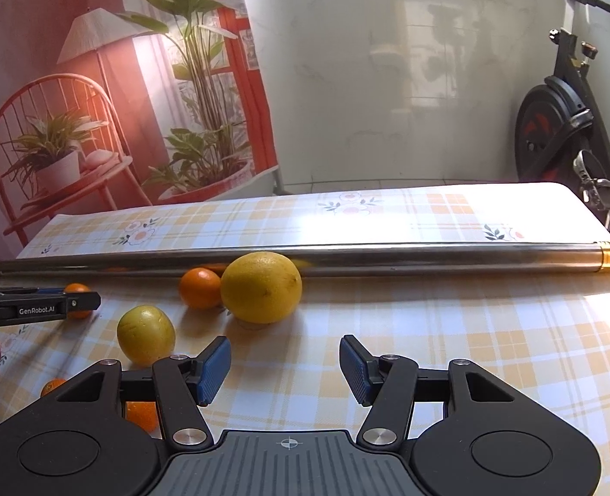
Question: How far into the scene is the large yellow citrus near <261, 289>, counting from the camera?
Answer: 8.5 in

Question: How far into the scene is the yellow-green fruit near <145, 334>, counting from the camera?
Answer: 8.0 in

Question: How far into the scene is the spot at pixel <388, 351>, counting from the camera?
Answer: 8.3 in

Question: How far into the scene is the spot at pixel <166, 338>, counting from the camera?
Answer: 8.4 in

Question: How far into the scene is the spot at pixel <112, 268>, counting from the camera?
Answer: 12.0 in

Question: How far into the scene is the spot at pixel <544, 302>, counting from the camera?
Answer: 8.4 in

